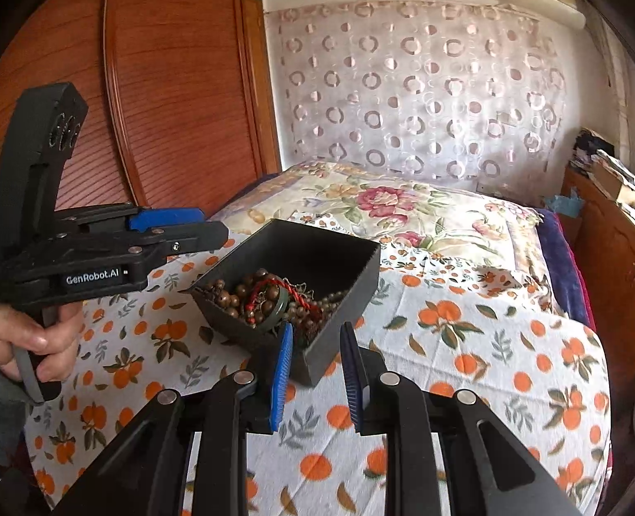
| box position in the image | (317,360) |
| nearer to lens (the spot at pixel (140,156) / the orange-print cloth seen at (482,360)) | The orange-print cloth seen at (482,360) |
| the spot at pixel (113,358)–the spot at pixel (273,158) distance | 222.7 cm |
